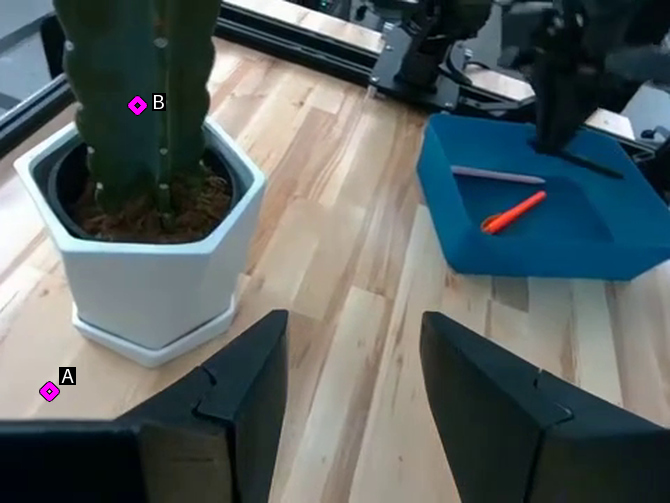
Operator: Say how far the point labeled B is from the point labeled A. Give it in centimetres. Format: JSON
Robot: {"result_cm": 22.6}
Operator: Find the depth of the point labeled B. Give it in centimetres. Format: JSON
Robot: {"result_cm": 20.8}
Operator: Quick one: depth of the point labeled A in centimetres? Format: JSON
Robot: {"result_cm": 31.2}
